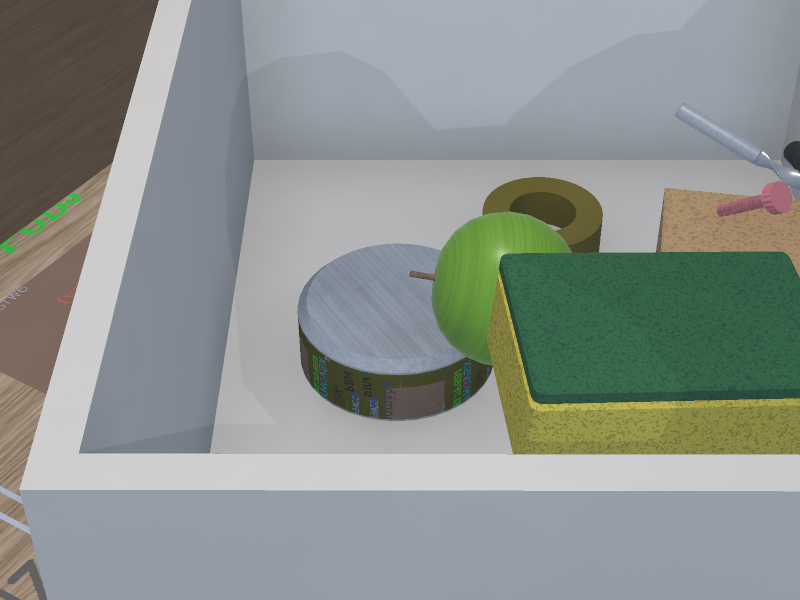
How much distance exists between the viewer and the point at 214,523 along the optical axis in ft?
1.163

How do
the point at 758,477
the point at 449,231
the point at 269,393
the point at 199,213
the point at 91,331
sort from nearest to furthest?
1. the point at 758,477
2. the point at 91,331
3. the point at 199,213
4. the point at 269,393
5. the point at 449,231

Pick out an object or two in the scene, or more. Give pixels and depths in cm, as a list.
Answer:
- bolt (769, 199): 52.4 cm

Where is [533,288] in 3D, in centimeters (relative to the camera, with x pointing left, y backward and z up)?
(-4.2, -44.8, 0.4)

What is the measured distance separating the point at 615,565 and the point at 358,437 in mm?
242

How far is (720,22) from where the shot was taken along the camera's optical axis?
27.51 inches

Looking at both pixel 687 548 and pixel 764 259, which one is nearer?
pixel 687 548

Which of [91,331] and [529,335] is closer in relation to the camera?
[91,331]

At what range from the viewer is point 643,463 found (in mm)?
353

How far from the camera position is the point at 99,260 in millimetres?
416

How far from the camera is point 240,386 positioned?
24.36 inches

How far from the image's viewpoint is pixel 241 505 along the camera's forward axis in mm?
350

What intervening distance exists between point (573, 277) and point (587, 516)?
11.9 centimetres

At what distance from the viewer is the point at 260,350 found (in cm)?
63.7

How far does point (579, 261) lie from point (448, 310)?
0.101 meters

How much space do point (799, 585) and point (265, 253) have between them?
37.6 cm

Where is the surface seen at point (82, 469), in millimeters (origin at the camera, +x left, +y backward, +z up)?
(78, -352, -42)

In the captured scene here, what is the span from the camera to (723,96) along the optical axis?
2.380ft
